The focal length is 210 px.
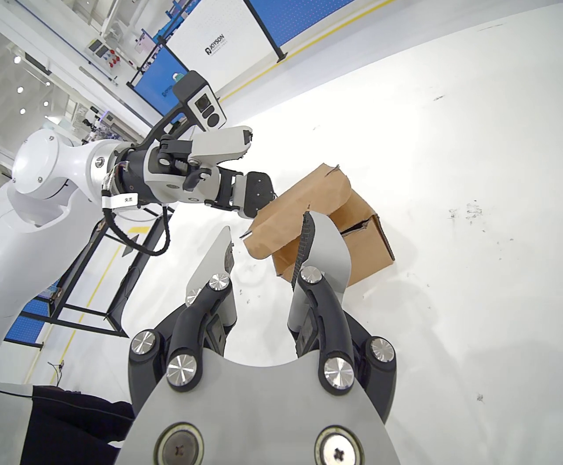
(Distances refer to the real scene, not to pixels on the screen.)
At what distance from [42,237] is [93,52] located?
170.29 inches

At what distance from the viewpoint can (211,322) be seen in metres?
0.078

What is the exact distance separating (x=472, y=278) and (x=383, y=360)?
0.148 metres

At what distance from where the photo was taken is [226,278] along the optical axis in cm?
9.0

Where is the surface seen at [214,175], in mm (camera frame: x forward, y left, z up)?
(233, 57, 57)

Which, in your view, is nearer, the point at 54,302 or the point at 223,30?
the point at 54,302

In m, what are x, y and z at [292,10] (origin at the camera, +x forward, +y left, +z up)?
(1.962, -0.285, 2.175)

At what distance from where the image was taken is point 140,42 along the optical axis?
10.563 feet

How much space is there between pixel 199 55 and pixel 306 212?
133.10 inches

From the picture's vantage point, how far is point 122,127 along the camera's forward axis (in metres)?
3.771

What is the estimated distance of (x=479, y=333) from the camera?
0.131m

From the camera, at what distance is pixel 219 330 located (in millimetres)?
85

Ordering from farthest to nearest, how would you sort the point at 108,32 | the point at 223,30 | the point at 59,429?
1. the point at 108,32
2. the point at 223,30
3. the point at 59,429

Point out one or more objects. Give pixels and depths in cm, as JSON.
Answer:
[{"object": "brown cardboard carton", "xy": [369, 238], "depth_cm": 16.2}]

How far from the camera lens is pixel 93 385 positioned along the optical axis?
65.14 inches

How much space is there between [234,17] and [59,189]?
294.6 cm

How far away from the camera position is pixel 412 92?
26.8cm

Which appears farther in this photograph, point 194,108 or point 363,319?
point 194,108
